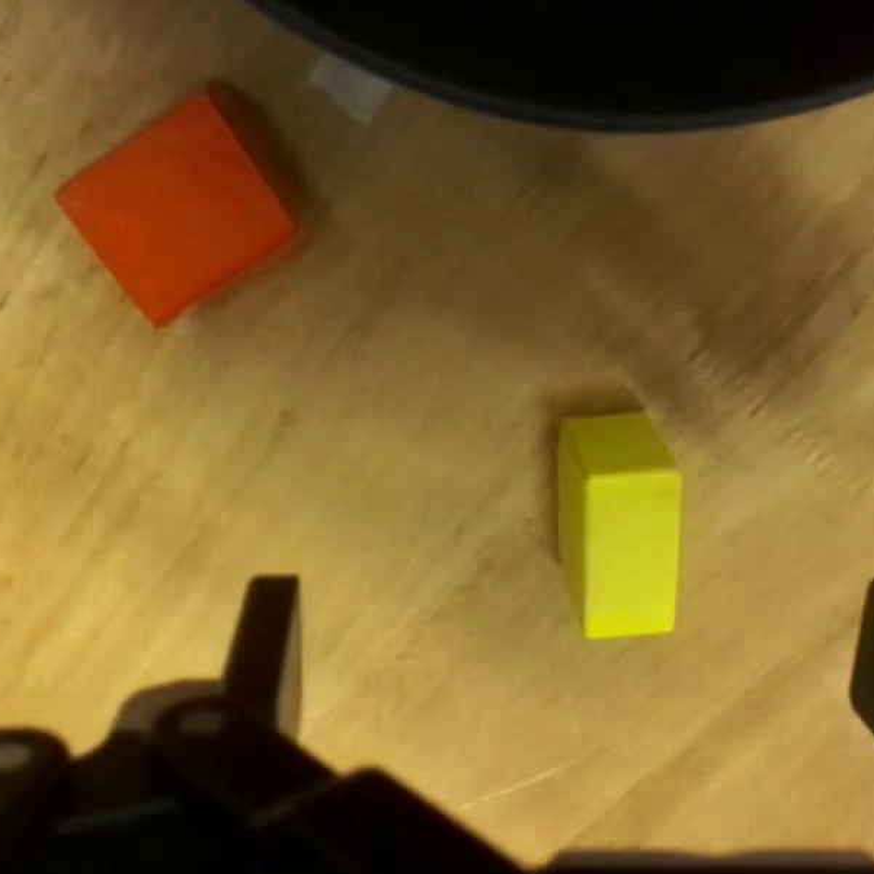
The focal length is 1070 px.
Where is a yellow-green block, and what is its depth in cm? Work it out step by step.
Pixel: (618, 474)
Endpoints: (619, 415), (619, 636)
Apparent size = 636 − 415 = 221 px
Physical size ≈ 4.5 cm
Distance = focal length × physical size / apparent size = 1070 × 4.5 / 221 = 21.8 cm
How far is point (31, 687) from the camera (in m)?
0.248
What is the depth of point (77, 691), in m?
0.250
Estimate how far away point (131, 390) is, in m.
0.214
